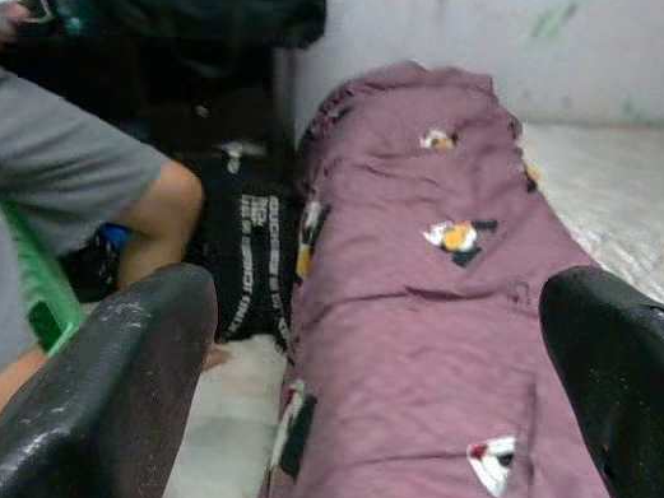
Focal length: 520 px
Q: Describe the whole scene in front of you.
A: A long object covered in purple fabric with black, white and yellow patches stretches away from you toward a pale, marked wall. On the left, a person in grey sits on a green seat, near a black bag with white lettering. Your dark gripper fingers are visible on both sides, and the image is a little blurry.
Q: Tell me the distance from the camera to the black bag at (254, 254). Answer in a sentence.
A: It's about 47.8 inches away.
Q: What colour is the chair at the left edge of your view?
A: Green
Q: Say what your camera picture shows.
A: It shows a long purple patterned fabric-covered object lying between your two black gripper fingers, with a person sitting to the left.
